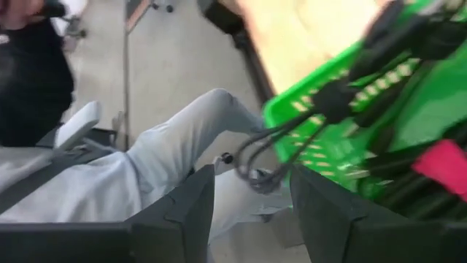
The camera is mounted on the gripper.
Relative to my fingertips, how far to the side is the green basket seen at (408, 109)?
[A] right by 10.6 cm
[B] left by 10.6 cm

A

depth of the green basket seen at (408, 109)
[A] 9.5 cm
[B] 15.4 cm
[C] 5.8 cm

B

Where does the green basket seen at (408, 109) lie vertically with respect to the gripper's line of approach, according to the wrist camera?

Up by 1.6 cm.

